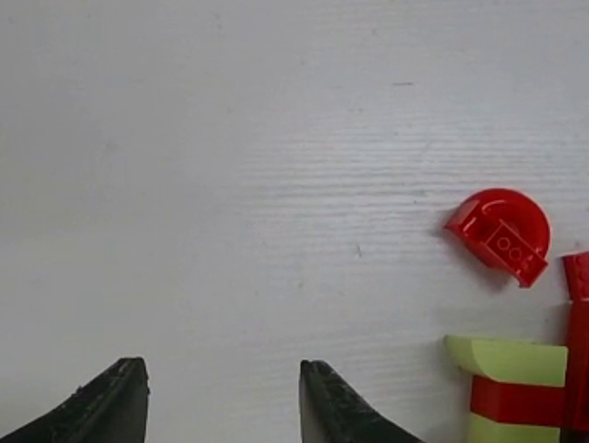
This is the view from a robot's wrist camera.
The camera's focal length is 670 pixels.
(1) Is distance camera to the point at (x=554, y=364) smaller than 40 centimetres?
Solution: Yes
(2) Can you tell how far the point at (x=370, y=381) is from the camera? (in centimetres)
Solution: 33.3 centimetres
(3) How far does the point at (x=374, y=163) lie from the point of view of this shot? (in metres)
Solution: 0.345 metres
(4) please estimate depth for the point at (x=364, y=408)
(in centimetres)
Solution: 10.8 centimetres
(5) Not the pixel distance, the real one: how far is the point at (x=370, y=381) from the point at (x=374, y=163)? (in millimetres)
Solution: 110 millimetres
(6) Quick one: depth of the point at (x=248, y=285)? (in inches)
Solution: 12.9 inches
